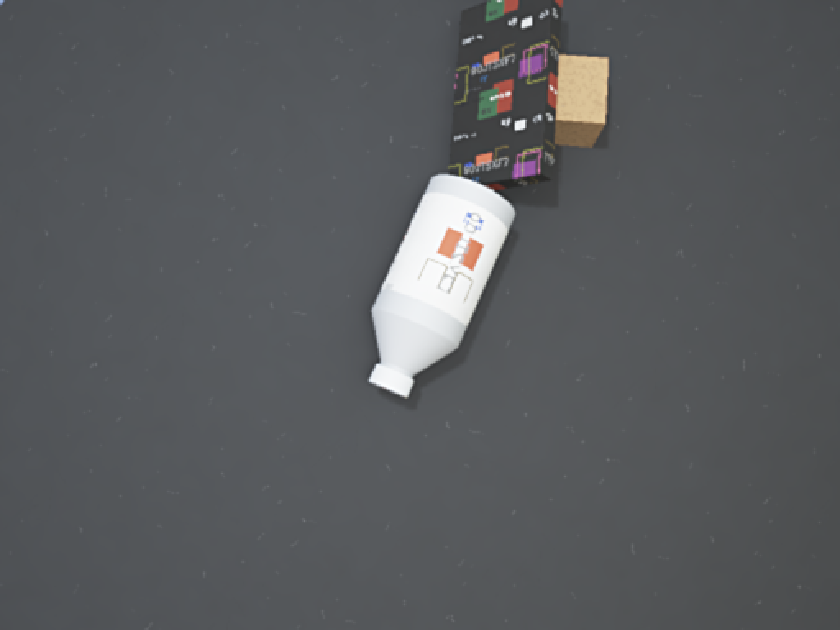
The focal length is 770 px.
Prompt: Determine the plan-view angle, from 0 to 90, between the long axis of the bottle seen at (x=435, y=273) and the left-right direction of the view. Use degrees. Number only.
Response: 66

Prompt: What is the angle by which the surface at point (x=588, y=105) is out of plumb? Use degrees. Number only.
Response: 90

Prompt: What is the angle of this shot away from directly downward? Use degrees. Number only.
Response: 10

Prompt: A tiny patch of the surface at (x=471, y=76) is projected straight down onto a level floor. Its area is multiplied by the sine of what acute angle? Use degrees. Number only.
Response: 51

